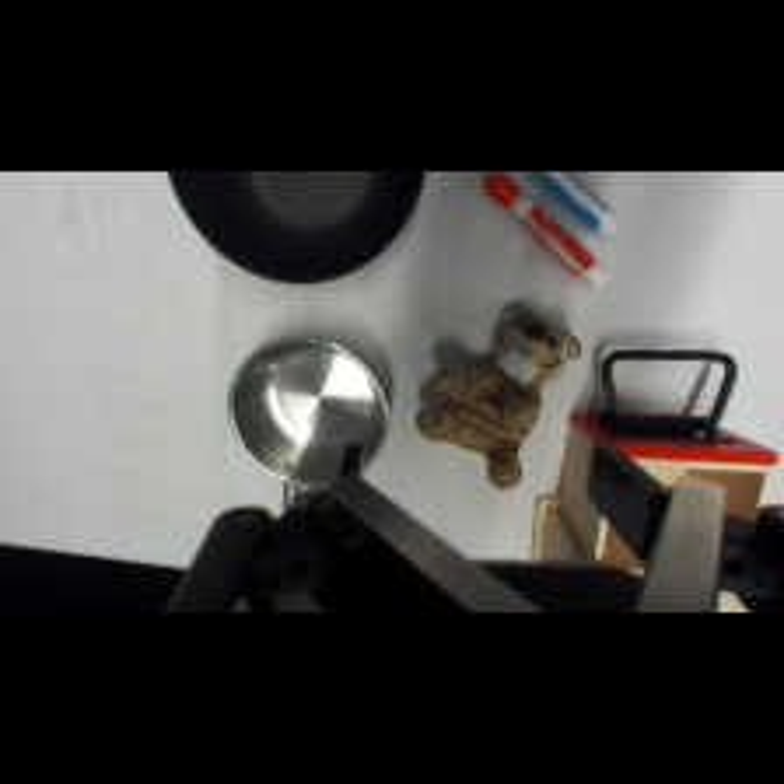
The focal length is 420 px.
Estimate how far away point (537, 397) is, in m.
0.336
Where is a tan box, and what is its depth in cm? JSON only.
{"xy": [673, 460], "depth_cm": 30.9}
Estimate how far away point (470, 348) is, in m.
0.374
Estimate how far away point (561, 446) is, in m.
0.402
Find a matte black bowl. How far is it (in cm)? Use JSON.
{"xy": [299, 218], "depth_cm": 34.7}
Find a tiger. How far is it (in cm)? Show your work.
Location: (495, 393)
Opposite edges: (462, 445), (550, 319)
Span in pixels = sqrt((550 - 462)^2 + (445 - 319)^2) = 154 px
Actual span: about 12.5 cm
Depth = focal length * actual span / span in pixels = 420 * 12.5 / 154 = 34.1 cm
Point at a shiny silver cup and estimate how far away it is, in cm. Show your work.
Location: (309, 404)
Opposite edges: (255, 458), (356, 357)
Span in pixels = sqrt((356 - 255)^2 + (458 - 357)^2) = 143 px
Actual span: about 12.8 cm
Depth = focal length * actual span / span in pixels = 420 * 12.8 / 143 = 37.6 cm
